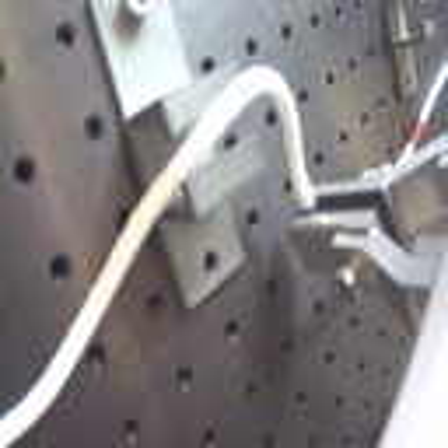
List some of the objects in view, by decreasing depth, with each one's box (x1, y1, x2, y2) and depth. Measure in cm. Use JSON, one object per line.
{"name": "gray metal bracket", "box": [385, 0, 438, 98], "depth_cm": 22.8}
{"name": "gray metal bracket", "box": [158, 203, 245, 312], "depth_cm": 13.2}
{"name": "gray metal bracket", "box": [88, 0, 192, 122], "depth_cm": 11.7}
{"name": "gray metal bracket", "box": [126, 63, 238, 189], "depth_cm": 11.0}
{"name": "gray metal bracket", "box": [182, 136, 266, 220], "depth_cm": 10.2}

